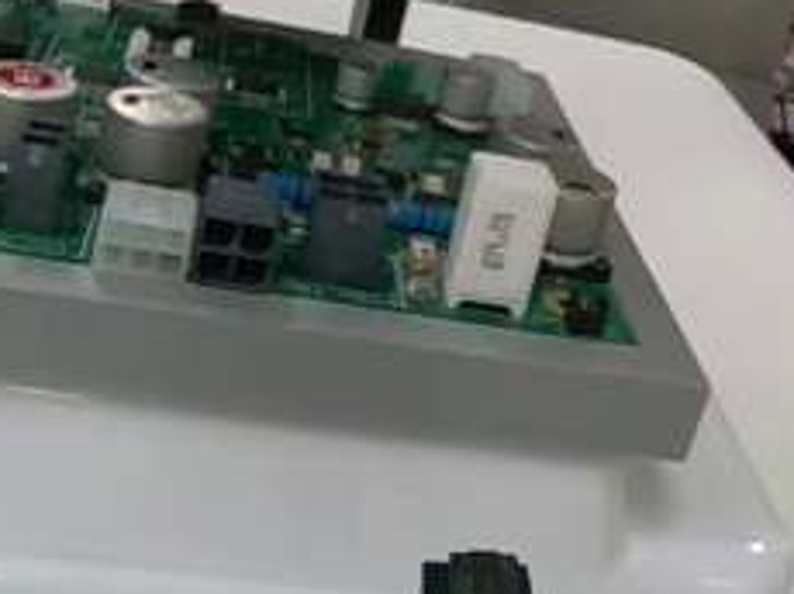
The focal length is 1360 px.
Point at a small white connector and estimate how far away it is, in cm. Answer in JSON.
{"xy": [132, 222], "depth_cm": 21.4}
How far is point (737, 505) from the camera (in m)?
0.264
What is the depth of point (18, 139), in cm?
22.6
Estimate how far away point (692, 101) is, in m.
0.950
